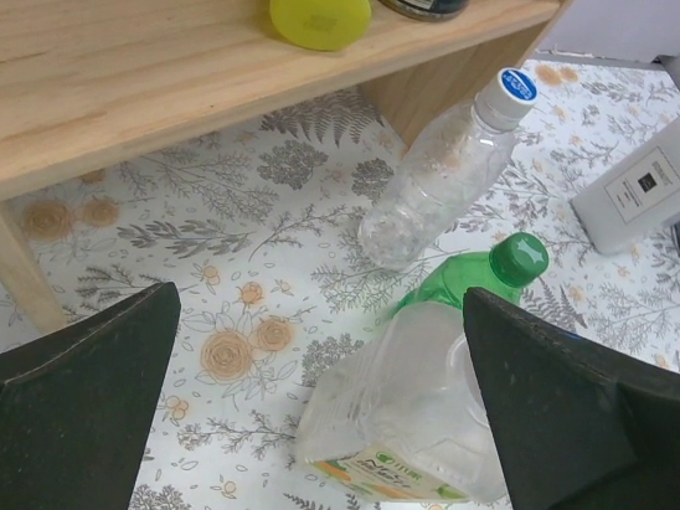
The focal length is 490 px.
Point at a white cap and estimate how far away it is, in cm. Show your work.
Location: (505, 99)
Opposite edges: (486, 123), (527, 75)
Span in the image = sqrt((527 - 486)^2 + (123 - 75)^2) = 63 px
True span: about 3.7 cm
Distance = focal length * true span / span in the image = 490 * 3.7 / 63 = 28.8 cm
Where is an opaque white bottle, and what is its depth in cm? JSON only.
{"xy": [676, 174], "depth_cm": 44.3}
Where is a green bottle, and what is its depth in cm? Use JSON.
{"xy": [516, 261], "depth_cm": 29.3}
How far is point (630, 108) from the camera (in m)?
0.689
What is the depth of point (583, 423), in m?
0.081
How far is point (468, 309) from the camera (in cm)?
14.8
